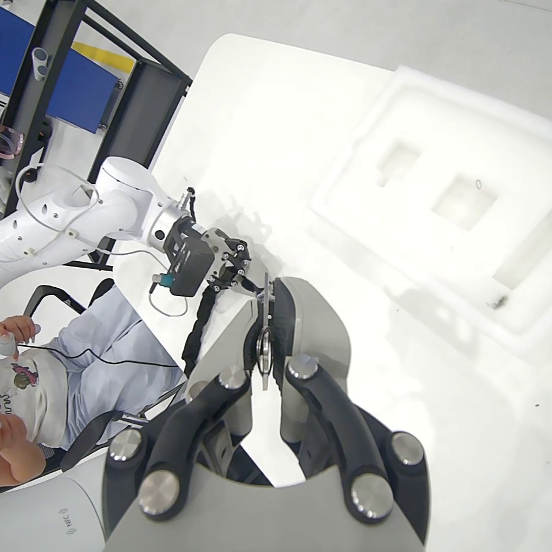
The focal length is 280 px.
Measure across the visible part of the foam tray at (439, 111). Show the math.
Actual span ≈ 21.3 cm
Opposite edges: (433, 296), (549, 121)
Span in the image = √((549 - 433)² + (296 - 121)²) = 210 px
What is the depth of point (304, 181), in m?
0.443
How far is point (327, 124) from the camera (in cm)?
42.5
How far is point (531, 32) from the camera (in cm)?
73.4
